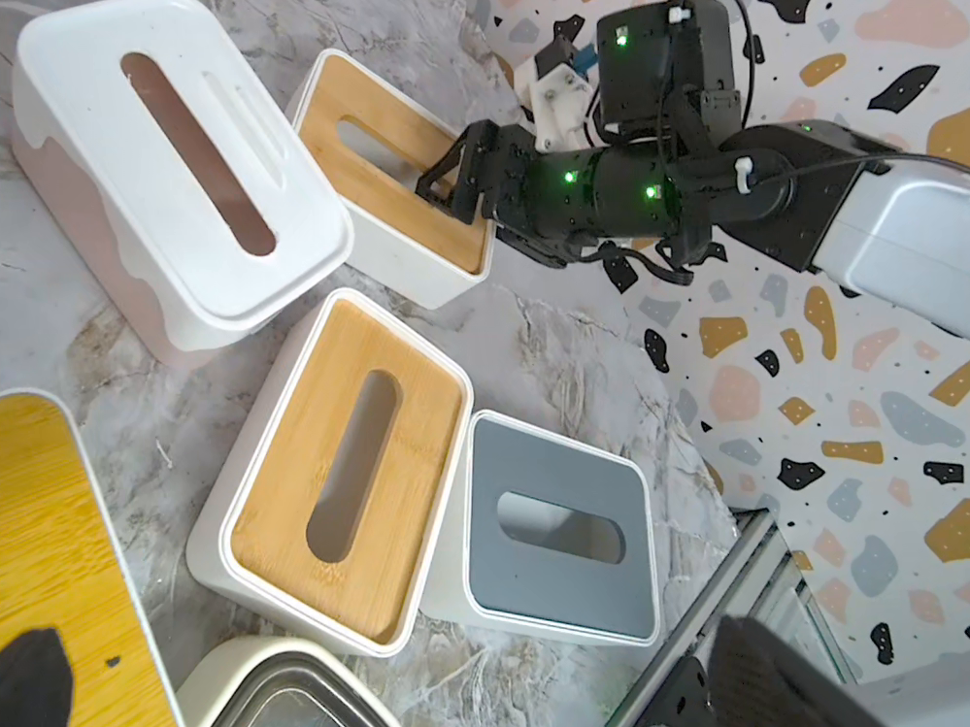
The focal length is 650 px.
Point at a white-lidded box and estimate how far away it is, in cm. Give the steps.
Location: (182, 184)
Edge pixels: (61, 10), (272, 314)
Span in the image = √((272 - 61)² + (314 - 10)²) = 370 px
Actual span ≈ 18.8 cm
Depth = focal length × actual span / span in the image = 650 × 18.8 / 370 = 33.0 cm
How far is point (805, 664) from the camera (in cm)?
8.1
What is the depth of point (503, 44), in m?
0.792
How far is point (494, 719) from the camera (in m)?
0.440
